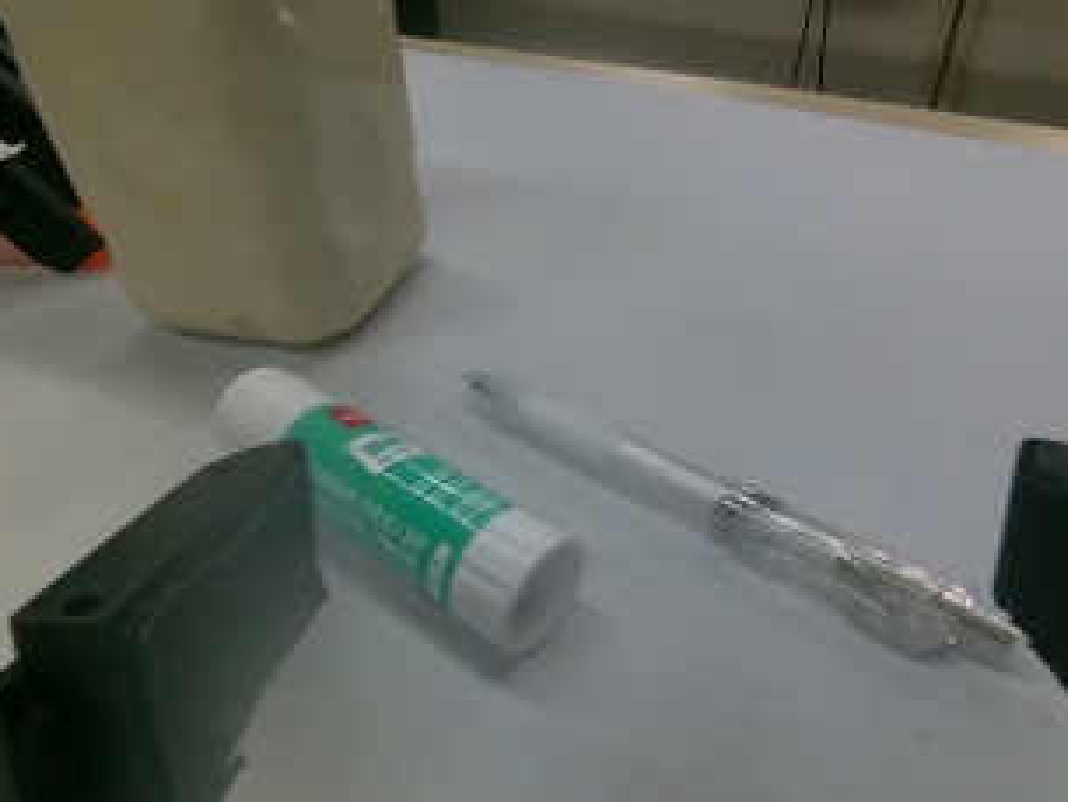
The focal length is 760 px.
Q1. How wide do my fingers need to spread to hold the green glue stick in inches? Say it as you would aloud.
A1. one inch

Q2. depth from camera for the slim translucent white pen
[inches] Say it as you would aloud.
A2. six inches

